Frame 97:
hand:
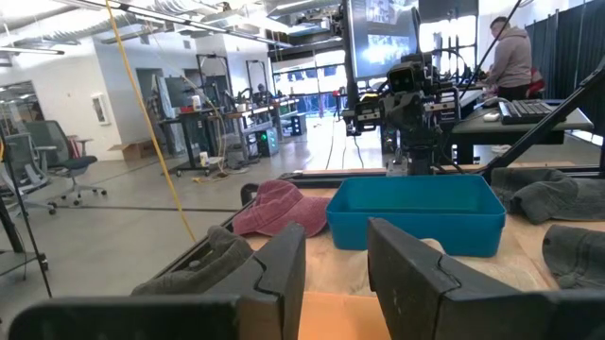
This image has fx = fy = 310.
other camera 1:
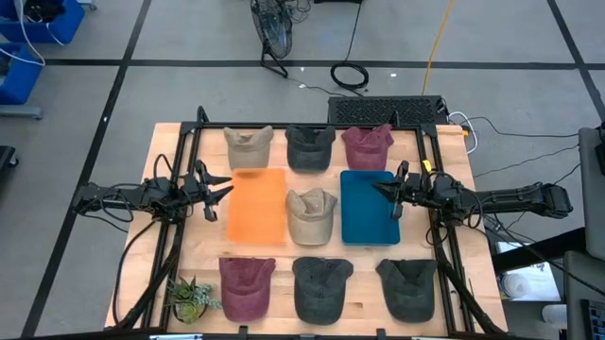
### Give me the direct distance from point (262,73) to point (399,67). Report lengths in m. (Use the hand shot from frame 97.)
5.23 m

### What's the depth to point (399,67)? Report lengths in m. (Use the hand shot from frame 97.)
0.54 m

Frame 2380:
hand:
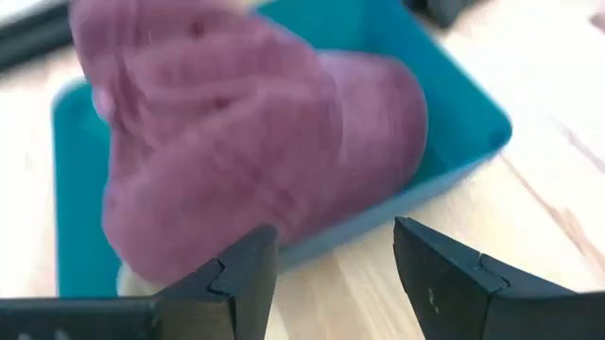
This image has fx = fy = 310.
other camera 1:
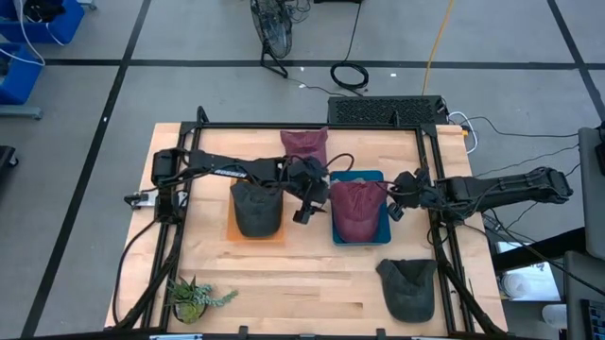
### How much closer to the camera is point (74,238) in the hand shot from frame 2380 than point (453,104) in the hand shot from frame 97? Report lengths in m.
0.35 m

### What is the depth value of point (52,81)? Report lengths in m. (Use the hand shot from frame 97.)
5.15 m

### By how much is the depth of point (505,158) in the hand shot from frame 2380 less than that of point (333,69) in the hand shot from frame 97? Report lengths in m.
4.87 m

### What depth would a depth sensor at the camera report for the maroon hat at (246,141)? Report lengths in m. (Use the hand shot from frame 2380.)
0.14 m

